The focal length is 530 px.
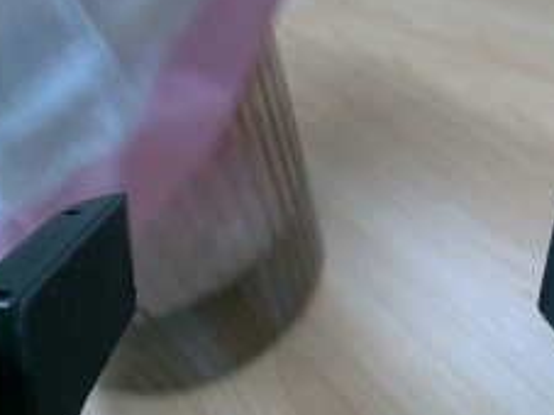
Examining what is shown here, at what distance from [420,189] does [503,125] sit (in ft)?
0.26

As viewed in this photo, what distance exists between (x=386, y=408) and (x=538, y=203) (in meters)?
0.15

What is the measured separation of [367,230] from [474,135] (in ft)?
0.35

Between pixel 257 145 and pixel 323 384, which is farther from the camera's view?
pixel 323 384

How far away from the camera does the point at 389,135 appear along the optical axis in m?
0.38

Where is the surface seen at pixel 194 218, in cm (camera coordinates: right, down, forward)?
(-3.3, 0.4, 21.5)

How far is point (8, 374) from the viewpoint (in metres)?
0.07

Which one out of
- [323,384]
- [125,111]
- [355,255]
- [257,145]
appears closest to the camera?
[125,111]

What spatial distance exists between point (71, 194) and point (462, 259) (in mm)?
208

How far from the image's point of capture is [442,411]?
23.6 cm

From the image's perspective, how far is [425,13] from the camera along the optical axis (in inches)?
19.62

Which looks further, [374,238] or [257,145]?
[374,238]

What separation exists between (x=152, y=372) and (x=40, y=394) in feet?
0.71

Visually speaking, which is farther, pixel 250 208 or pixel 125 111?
pixel 250 208

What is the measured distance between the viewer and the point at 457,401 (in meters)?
0.24

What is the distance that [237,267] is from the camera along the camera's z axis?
0.24m

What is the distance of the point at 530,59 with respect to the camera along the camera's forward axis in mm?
400

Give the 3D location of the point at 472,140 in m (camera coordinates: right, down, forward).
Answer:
(0.132, -0.045, 0.354)

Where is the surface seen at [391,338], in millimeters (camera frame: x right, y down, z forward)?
(58, 66, 269)

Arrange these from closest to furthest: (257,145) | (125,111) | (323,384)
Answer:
(125,111) < (257,145) < (323,384)

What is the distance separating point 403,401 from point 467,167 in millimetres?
162

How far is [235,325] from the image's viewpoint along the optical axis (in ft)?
0.86

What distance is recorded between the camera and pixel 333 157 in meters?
0.38
